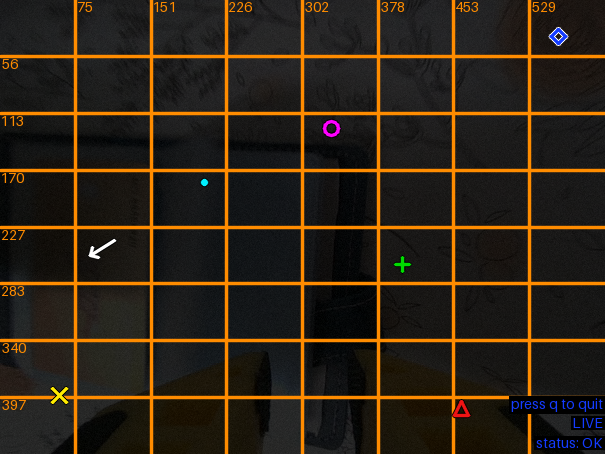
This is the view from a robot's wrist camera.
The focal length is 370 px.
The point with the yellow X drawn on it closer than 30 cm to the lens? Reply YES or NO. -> YES.
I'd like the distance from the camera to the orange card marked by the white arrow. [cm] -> Approximately 13.8 cm.
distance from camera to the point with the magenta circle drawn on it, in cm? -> The depth is 12.5 cm.
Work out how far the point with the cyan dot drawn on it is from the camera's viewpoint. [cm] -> It's about 12.8 cm away.
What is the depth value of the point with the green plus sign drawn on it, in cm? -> 12.2 cm or so.
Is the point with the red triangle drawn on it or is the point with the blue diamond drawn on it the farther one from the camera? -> The point with the blue diamond drawn on it is the farther one.
